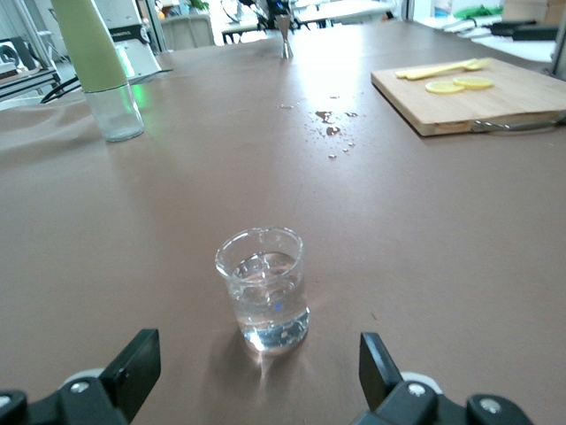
What's the extra depth of the spot at pixel (498, 28) beyond the spot at pixel (198, 214)?
=> 0.673 meters
What's the extra depth of the spot at pixel (187, 16) beyond the spot at pixel (209, 353)?
=> 2.196 meters
What's the extra depth of the spot at pixel (249, 381) beyond the spot at pixel (408, 395)?
=> 0.085 meters
How far back from the lens is the spot at pixel (11, 263)?
=> 0.311 meters
Tell me how far it is between the spot at pixel (198, 214) and the spot at pixel (11, 263).
=> 0.173 meters
